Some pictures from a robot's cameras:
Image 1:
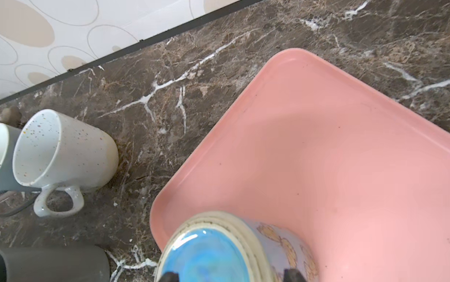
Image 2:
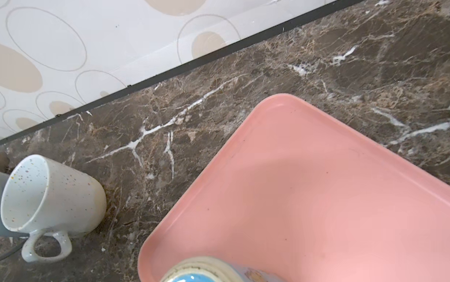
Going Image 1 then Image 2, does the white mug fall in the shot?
yes
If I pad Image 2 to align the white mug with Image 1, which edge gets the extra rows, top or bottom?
bottom
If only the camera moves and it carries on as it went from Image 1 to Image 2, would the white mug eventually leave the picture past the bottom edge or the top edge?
the bottom edge
